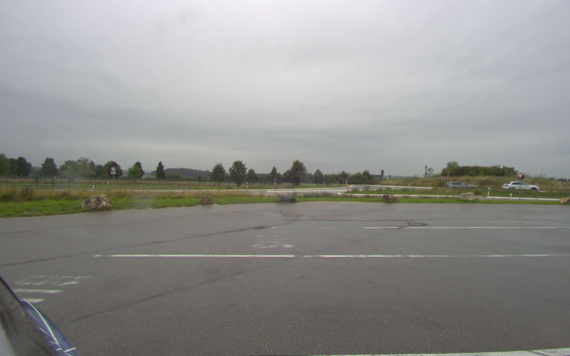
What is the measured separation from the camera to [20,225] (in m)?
8.91

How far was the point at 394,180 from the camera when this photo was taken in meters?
75.9

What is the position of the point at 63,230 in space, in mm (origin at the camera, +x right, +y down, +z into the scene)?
(-6008, 1453, 8210)

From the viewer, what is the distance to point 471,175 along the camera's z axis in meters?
65.7

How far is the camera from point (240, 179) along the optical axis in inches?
2052

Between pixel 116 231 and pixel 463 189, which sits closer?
pixel 116 231

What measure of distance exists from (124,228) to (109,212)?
426 cm

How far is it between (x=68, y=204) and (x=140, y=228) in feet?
20.4

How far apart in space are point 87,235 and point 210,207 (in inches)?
286

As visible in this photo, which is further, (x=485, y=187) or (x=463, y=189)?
(x=485, y=187)

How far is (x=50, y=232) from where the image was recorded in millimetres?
7866

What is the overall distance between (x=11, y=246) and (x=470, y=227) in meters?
12.6

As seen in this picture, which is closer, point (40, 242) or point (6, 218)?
point (40, 242)

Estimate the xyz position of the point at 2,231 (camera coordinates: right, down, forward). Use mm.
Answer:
(-7334, 1393, 7807)

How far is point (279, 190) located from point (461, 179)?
1635 inches

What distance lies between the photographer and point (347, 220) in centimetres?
1129

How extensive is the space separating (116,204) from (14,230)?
5627 mm

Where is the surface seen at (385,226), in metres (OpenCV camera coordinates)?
(3.58, 1.63, 10.09)

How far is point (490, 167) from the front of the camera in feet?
224

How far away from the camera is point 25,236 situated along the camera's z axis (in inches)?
293

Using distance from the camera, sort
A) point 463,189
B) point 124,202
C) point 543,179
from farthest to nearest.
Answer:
point 543,179 → point 463,189 → point 124,202

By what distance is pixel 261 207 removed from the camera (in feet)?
50.4

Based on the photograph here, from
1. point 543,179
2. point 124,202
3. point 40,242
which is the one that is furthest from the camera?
point 543,179
